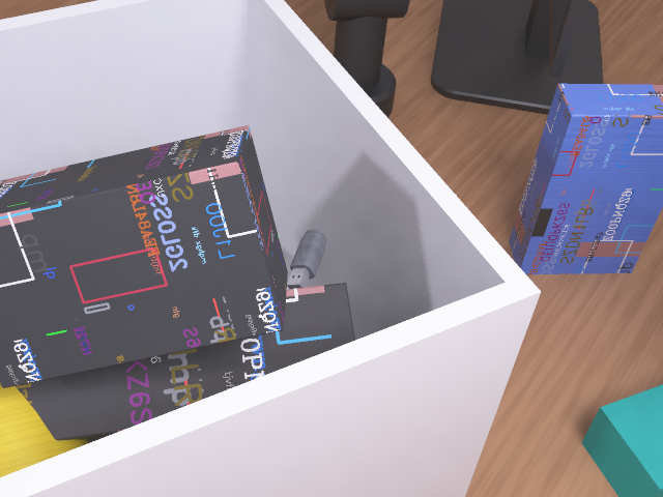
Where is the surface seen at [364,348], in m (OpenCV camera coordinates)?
(0.013, 0.041, 0.359)

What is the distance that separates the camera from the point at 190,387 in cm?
43.0

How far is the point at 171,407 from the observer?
0.43 m

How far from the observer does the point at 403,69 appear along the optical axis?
879 mm

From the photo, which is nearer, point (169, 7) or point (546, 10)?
point (169, 7)

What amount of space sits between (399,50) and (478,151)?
0.552 feet

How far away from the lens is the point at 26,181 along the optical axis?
0.41 metres

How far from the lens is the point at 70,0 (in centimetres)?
92.4

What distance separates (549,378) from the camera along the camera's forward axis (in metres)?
0.63

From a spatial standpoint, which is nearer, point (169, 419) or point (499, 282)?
point (169, 419)

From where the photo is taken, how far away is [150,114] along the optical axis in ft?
1.93

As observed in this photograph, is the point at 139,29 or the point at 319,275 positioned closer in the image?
the point at 139,29

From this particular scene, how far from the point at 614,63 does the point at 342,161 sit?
51.8cm

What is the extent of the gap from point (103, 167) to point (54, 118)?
0.576 feet

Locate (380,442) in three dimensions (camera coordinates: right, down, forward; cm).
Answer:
(2.3, 9.2, 41.4)

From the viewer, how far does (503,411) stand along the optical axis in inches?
23.84

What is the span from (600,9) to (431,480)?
0.69 metres
